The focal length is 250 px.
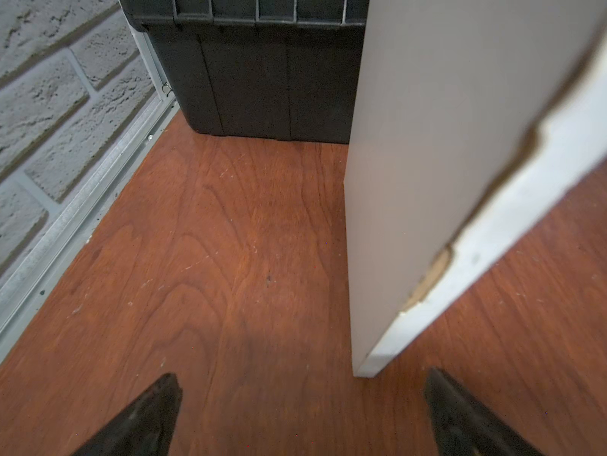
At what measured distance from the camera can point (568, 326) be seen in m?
0.155

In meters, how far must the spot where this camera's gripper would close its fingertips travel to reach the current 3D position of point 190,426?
0.080

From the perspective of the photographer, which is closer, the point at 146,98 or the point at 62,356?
the point at 62,356

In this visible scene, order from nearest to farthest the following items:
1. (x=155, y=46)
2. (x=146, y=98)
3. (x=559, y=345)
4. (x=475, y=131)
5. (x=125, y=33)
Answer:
(x=475, y=131), (x=559, y=345), (x=155, y=46), (x=125, y=33), (x=146, y=98)

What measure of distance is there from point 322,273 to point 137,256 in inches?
5.52

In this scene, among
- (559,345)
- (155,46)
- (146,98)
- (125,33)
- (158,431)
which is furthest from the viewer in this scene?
(146,98)

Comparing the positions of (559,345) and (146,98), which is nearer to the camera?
(559,345)

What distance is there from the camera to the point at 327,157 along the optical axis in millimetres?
254

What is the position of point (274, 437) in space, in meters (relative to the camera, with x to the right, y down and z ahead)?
(-0.014, 0.098, 0.125)

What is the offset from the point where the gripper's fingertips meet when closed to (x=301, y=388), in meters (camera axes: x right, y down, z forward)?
(-0.002, 0.029, 0.043)

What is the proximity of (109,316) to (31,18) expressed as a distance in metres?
0.274

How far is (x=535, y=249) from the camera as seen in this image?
0.620 ft

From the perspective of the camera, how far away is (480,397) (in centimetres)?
13.3

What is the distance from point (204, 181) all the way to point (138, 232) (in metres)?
0.068

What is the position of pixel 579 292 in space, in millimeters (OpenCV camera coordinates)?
(185, 40, 168)

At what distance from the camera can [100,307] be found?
17.1cm

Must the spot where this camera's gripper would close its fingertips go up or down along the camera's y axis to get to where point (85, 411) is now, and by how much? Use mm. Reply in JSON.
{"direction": "down", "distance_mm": 40}

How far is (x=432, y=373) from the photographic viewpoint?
9.3 centimetres

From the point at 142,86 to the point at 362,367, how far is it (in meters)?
0.451

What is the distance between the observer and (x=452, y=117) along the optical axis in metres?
0.048

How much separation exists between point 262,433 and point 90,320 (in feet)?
0.430

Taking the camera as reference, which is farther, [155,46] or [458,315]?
[155,46]

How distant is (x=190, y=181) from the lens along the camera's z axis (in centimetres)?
24.1

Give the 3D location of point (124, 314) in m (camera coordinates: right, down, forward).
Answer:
(-0.118, 0.053, 0.167)

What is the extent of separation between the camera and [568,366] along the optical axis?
141mm

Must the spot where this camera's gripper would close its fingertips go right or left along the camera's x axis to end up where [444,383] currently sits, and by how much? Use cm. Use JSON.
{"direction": "right", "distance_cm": 4.7}

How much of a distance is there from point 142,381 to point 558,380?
0.232 meters
